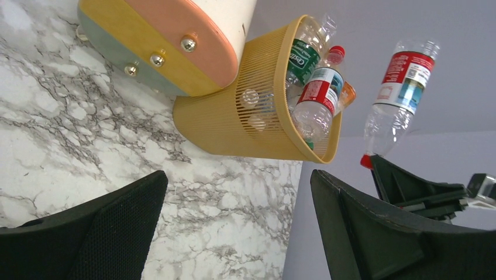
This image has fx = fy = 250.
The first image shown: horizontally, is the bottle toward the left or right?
Right.
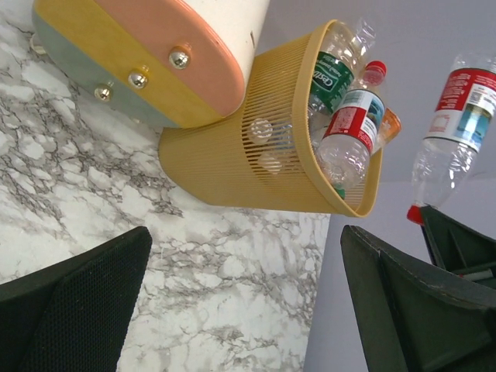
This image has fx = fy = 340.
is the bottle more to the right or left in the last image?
Right.
